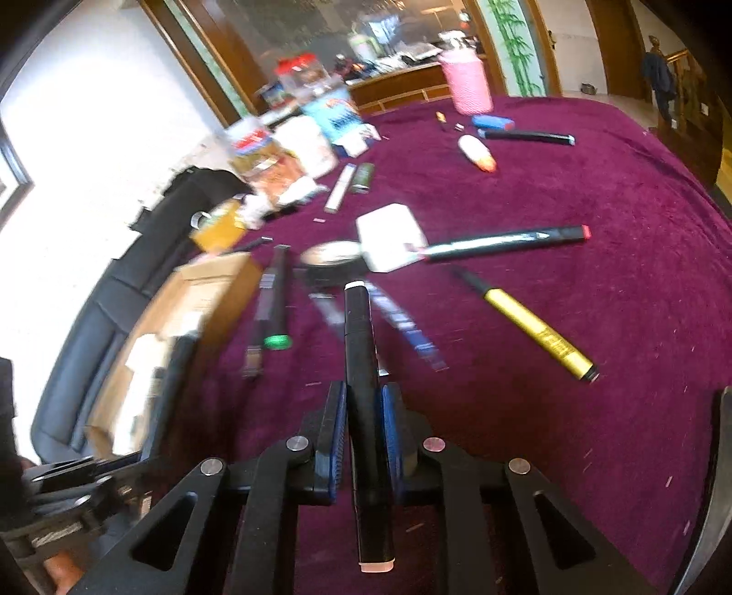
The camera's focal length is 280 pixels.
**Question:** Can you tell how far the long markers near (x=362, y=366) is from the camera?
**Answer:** In this image, the depth of the long markers near (x=362, y=366) is roughly 12.8 centimetres.

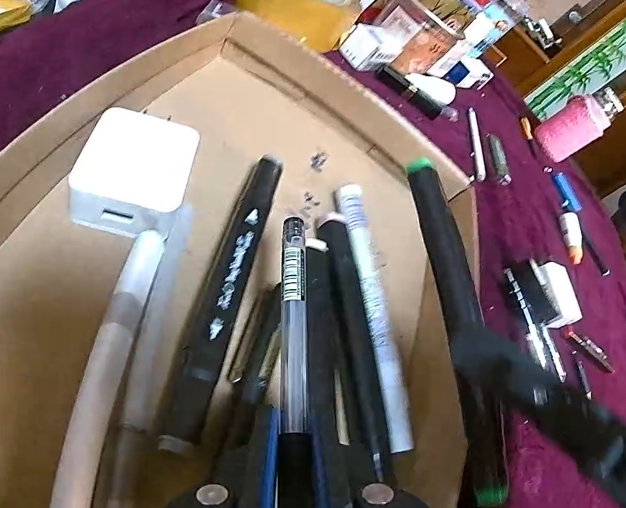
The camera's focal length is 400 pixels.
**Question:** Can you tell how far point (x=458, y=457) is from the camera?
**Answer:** In this image, the depth of point (x=458, y=457) is roughly 14.2 centimetres.

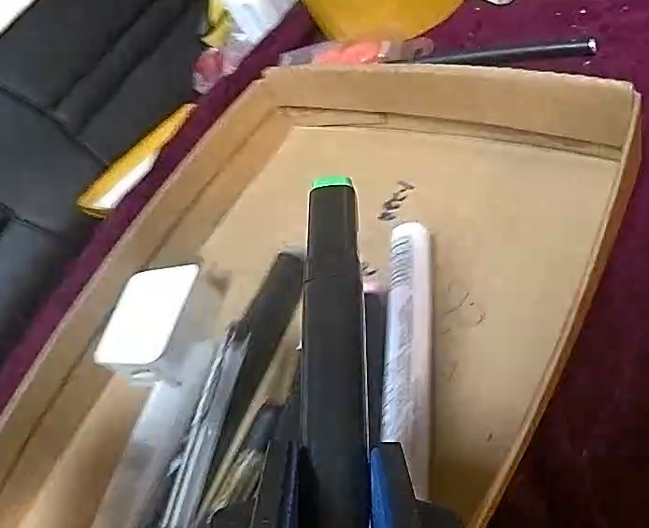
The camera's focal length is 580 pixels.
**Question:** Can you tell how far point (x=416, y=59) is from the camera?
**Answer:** In this image, the depth of point (x=416, y=59) is roughly 31.2 centimetres.

